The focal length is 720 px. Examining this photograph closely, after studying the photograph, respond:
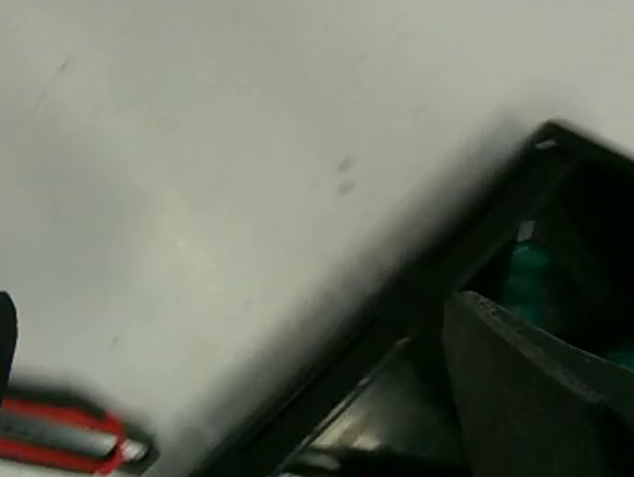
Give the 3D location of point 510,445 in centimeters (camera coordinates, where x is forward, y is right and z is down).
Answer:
(11.6, 3.0, 3.3)

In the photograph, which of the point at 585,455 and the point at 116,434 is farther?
the point at 116,434

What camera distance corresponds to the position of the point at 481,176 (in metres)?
0.395

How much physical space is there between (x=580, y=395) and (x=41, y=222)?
263 mm

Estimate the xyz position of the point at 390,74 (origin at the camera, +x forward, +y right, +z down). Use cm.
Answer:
(36.9, 3.7, -8.4)

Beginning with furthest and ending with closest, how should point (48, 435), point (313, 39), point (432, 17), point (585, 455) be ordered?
point (432, 17) > point (313, 39) > point (48, 435) > point (585, 455)

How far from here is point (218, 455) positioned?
344 mm

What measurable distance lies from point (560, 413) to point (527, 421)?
0.012m

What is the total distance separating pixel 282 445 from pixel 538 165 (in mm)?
185

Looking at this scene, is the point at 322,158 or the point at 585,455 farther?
the point at 322,158

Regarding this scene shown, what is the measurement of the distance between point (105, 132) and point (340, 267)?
0.134 meters

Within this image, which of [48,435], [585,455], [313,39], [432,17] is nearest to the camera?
[585,455]

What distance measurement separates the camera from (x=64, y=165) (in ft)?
1.006

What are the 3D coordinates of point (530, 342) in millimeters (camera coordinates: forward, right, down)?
(114, 33, 16)

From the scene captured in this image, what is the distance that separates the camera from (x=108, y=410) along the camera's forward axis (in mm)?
321

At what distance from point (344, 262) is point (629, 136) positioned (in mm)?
199

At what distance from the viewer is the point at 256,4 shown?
33.7 cm

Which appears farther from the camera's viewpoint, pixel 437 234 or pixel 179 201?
pixel 437 234

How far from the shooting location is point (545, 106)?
409mm

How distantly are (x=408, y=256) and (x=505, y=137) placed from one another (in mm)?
89

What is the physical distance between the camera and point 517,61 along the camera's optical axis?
40.0 cm

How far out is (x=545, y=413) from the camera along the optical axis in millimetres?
103

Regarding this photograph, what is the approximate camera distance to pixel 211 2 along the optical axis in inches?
12.92
